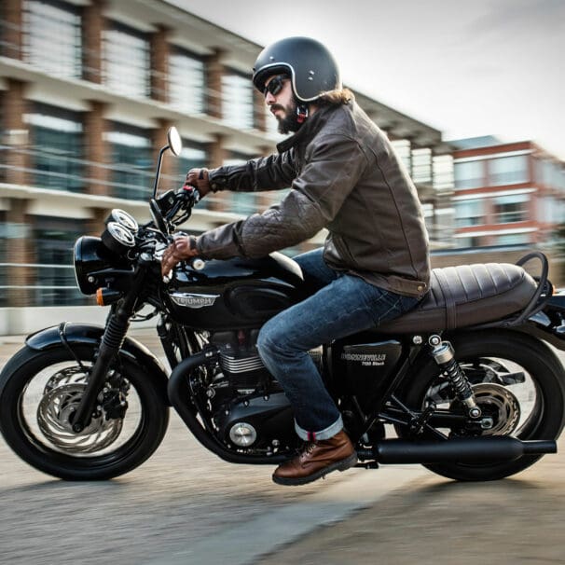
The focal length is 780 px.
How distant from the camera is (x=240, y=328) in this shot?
363 centimetres

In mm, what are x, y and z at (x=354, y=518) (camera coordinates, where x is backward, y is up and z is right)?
(-3332, -1013, 310)

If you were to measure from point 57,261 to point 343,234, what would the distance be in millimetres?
21316

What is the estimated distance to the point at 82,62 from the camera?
23984 millimetres

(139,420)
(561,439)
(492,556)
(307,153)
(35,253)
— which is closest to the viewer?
(492,556)

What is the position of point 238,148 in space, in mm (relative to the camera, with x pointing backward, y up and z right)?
(-30875, 5311, -1758)

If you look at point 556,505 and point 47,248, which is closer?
point 556,505

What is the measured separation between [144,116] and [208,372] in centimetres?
2372

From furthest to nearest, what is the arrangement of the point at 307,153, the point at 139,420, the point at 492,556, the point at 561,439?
the point at 561,439 > the point at 139,420 > the point at 307,153 > the point at 492,556

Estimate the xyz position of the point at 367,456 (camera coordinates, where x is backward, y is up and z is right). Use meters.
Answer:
(-3.62, -0.81, 0.40)

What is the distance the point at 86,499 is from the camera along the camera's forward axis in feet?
12.3

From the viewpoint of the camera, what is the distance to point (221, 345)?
12.0 ft

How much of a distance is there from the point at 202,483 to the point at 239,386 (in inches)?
26.9

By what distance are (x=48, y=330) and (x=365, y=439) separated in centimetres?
172

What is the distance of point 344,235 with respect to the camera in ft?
11.6

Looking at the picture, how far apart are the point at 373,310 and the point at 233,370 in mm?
717

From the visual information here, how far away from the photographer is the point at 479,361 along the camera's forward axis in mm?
3756

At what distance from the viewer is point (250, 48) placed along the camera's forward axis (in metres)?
29.8

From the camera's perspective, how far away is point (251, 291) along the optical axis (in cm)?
357

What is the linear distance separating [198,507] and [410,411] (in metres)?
1.09

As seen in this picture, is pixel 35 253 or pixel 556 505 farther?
pixel 35 253

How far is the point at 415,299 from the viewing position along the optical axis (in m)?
3.53

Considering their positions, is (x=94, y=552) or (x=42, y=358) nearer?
(x=94, y=552)
